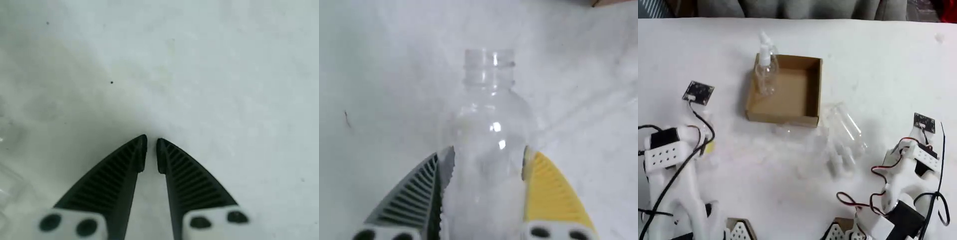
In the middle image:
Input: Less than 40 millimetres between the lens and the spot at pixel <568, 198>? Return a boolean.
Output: false
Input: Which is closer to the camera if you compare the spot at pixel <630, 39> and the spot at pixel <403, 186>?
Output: spot at pixel <403, 186>
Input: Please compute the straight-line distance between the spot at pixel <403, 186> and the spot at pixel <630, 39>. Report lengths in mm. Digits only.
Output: 170
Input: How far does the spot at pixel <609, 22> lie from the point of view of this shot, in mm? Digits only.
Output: 155
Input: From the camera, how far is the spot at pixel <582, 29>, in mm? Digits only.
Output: 159
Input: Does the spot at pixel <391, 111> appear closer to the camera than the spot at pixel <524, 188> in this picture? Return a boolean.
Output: false
